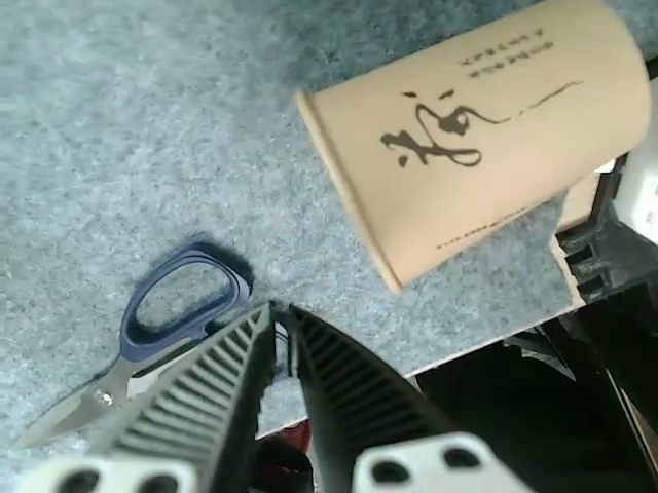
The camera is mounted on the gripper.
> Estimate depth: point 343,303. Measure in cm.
21.8 cm, roughly.
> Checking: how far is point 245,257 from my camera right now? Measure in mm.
208 mm from the camera.
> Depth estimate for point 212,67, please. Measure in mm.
Around 174 mm.
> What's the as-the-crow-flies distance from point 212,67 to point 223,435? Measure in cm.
Around 13.8 cm, point to point.
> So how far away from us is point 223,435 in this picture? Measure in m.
0.084 m or so.
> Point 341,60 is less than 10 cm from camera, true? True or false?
false
